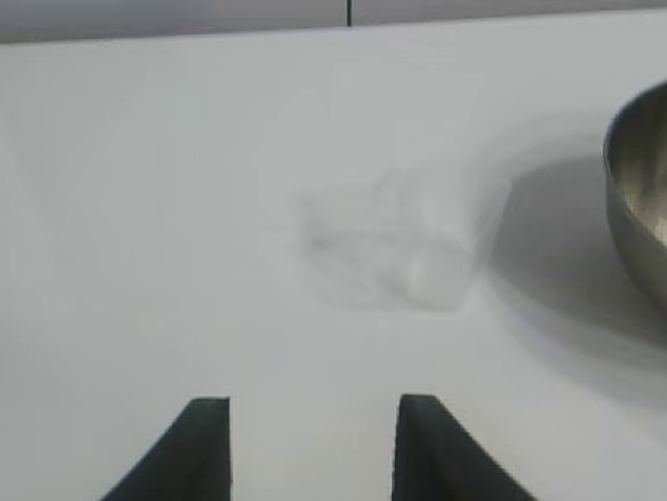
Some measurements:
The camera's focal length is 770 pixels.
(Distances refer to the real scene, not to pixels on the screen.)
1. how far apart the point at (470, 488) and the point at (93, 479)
My estimate is 36.8 centimetres.
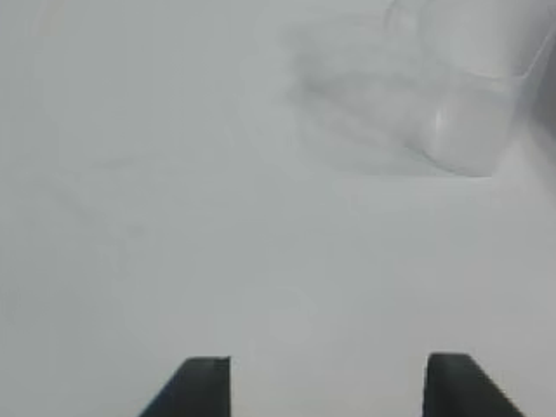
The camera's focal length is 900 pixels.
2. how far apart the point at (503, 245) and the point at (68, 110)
My estimate is 23.7 centimetres.
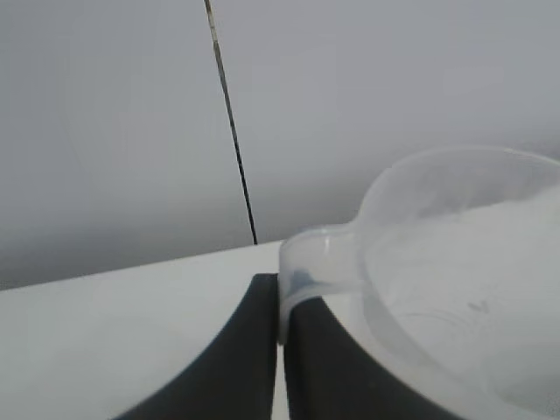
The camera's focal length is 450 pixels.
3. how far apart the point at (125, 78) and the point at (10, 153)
My estimate is 15.4 centimetres.
